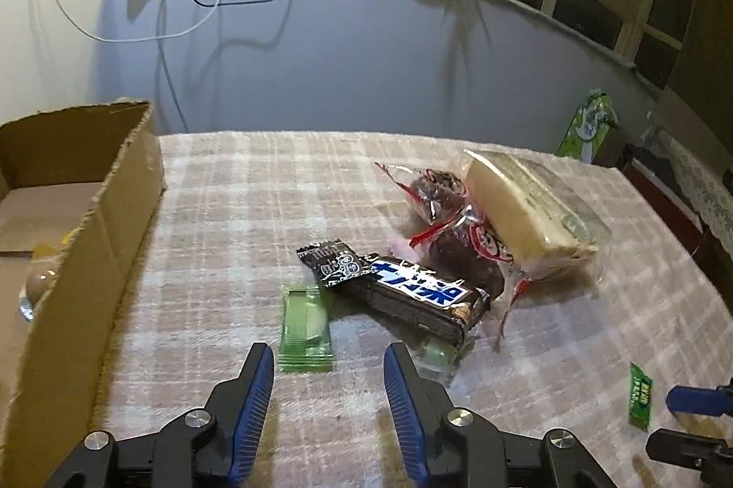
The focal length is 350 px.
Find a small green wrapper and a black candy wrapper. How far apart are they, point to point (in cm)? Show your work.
Small green wrapper: at (305, 347), depth ≈ 14.7 cm
Black candy wrapper: at (334, 263), depth ≈ 16.8 cm
Offset across the image ≈ 3.8 cm
Depth offset = 16.8 - 14.7 = 2.1 cm
Straight-line distance = sqrt(offset across the image^2 + depth offset^2) = sqrt(3.8^2 + 2.1^2) = 4.3 cm
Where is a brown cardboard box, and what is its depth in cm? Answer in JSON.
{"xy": [51, 173], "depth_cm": 18.8}
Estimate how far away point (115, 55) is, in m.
0.449
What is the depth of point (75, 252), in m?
0.097
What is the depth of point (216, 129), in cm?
62.2
